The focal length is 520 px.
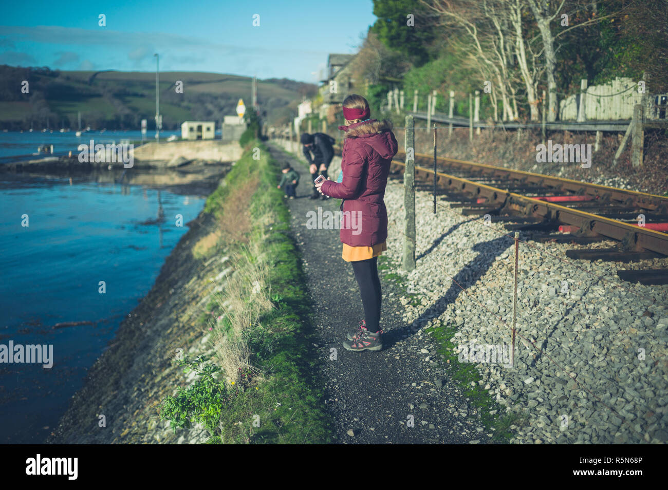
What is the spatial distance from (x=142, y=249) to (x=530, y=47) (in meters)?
17.7

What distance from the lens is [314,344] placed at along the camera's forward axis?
5.73 m

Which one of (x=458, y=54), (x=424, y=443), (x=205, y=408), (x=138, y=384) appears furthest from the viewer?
(x=458, y=54)

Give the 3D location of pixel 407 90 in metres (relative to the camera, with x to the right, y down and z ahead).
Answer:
(5.15, -10.90, 36.59)

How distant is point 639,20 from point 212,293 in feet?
40.9

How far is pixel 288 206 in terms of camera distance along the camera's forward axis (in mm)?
14570

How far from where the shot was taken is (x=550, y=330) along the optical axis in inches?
197

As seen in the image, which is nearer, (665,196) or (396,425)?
(396,425)

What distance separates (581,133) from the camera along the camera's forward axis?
15.9 metres

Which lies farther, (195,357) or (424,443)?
(195,357)

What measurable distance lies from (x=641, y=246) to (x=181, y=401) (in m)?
5.65

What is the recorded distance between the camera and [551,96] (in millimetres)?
18094

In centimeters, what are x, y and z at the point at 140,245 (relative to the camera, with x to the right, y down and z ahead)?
(-872, 3, 2345)

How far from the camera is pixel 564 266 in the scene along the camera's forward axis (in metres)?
6.19

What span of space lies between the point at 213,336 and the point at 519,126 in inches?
551

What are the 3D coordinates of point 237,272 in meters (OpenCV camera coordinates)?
(-1.78, 0.52, 9.62)

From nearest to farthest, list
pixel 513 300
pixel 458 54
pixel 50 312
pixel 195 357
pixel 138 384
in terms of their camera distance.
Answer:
pixel 513 300 → pixel 195 357 → pixel 138 384 → pixel 50 312 → pixel 458 54

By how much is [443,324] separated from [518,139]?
14.2m

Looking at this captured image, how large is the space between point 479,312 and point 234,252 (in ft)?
24.1

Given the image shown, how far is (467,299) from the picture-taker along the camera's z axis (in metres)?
6.14

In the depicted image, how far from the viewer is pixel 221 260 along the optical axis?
13.3 m

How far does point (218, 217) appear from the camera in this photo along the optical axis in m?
20.9
